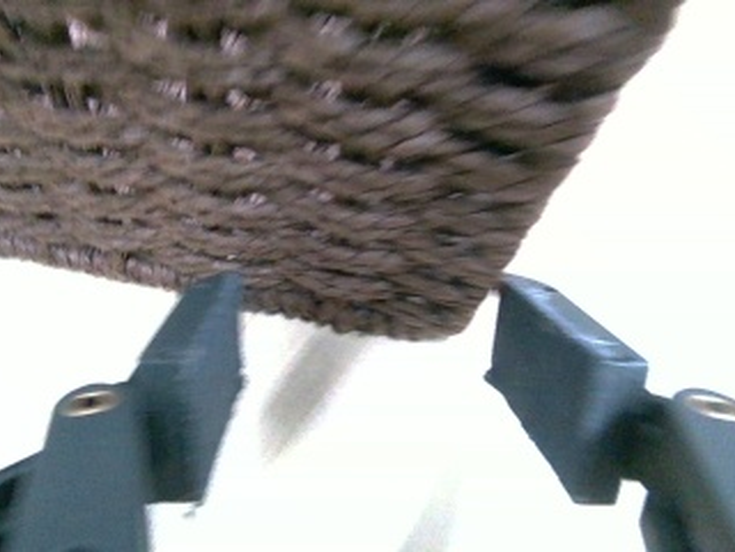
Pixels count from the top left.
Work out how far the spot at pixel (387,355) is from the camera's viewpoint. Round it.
15 centimeters.
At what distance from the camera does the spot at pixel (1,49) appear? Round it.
9 centimeters.
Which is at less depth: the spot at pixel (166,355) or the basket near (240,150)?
The spot at pixel (166,355).
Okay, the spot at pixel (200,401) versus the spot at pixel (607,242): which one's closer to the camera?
The spot at pixel (200,401).
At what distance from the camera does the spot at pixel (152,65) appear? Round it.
9 centimeters.
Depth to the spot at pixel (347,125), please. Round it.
9 centimeters.
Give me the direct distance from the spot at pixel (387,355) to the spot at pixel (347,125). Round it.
8 centimeters.
